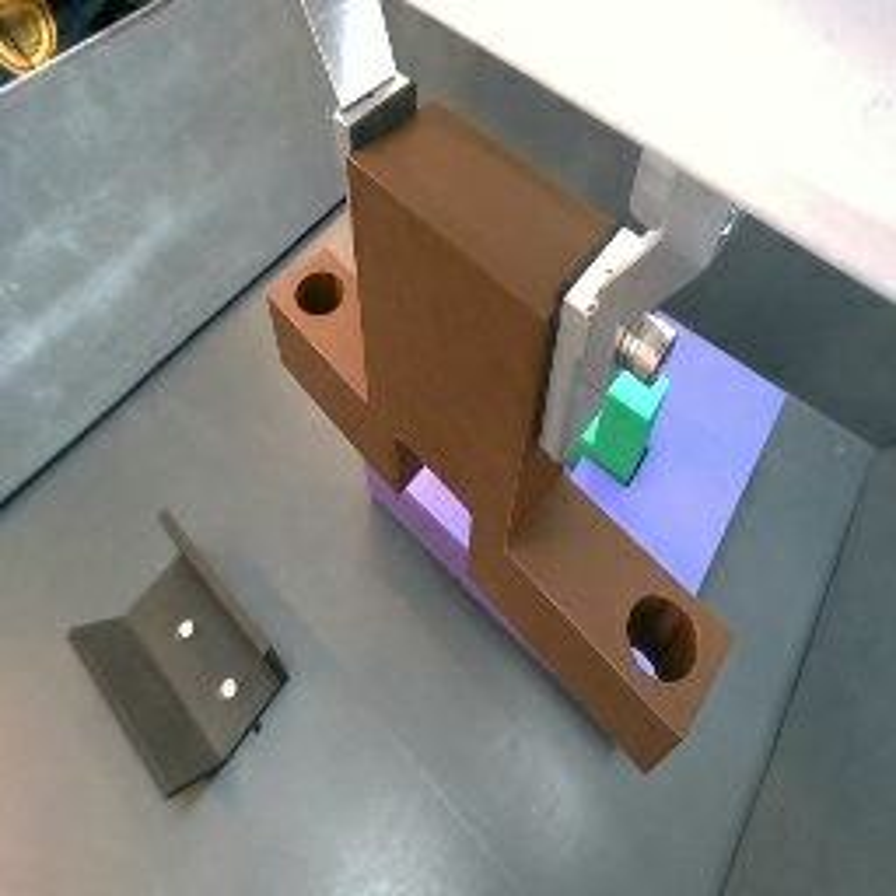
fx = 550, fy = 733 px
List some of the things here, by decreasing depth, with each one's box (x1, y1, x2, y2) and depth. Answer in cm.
1. purple block: [368, 326, 784, 606], 40.0 cm
2. black metal bracket: [70, 511, 287, 798], 37.9 cm
3. green plastic block: [570, 371, 668, 483], 36.4 cm

